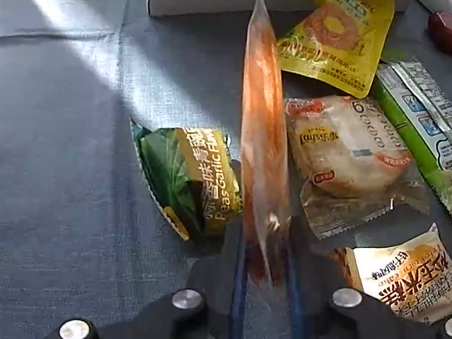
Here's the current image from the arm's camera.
farther of the yellow pouch and the green packet seen at x=187, y=165:
The yellow pouch
width across the green packet seen at x=187, y=165:
4.1 centimeters
